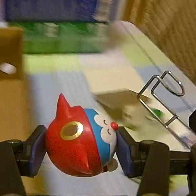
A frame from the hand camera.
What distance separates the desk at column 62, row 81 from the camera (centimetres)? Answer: 54.1 centimetres
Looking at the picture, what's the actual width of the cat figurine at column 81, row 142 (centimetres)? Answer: 4.1 centimetres
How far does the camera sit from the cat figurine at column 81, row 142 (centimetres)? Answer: 12.3 centimetres
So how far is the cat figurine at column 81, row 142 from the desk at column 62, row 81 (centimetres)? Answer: 42.1 centimetres
